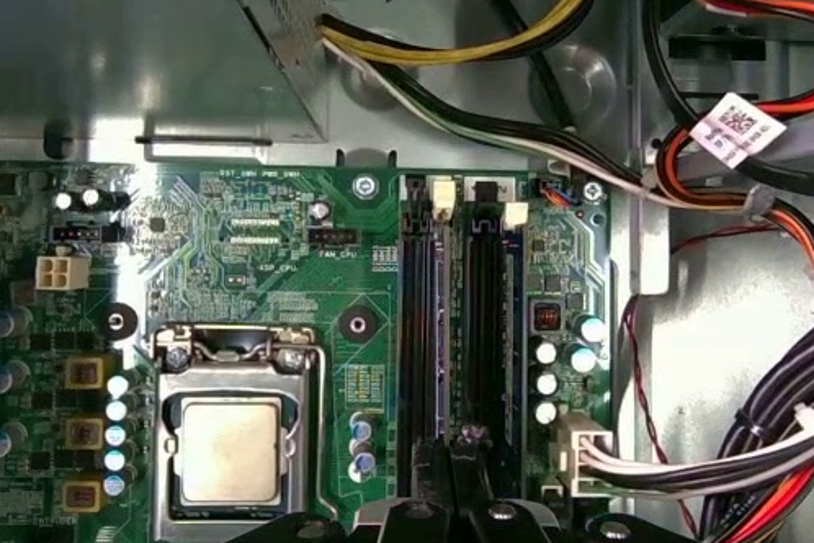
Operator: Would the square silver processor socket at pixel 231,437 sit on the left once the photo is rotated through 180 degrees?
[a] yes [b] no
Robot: [b] no
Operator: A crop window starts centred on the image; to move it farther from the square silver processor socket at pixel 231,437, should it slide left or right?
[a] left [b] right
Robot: [b] right
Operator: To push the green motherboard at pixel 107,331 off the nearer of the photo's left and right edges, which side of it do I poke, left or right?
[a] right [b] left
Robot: [a] right
